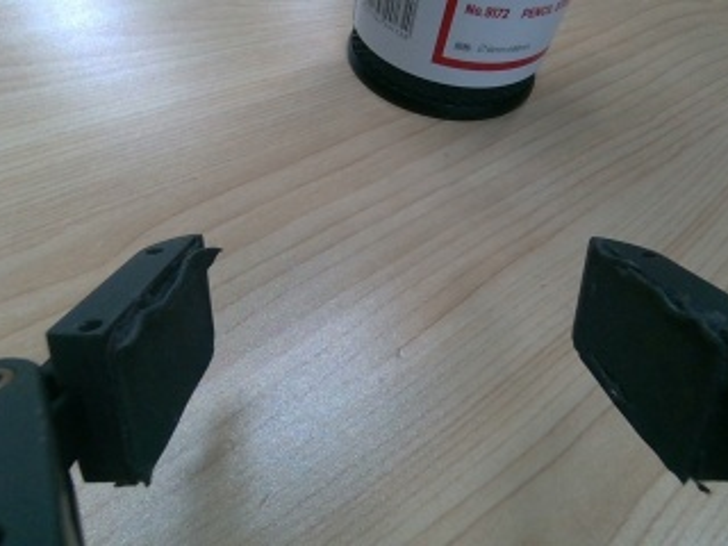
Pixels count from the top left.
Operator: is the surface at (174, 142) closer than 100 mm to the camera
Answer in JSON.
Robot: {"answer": false}
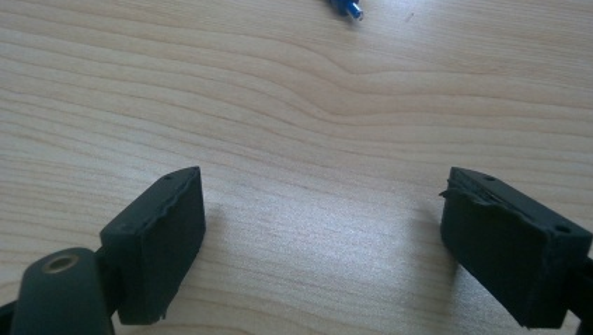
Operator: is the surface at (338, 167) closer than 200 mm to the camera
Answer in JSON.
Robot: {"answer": true}
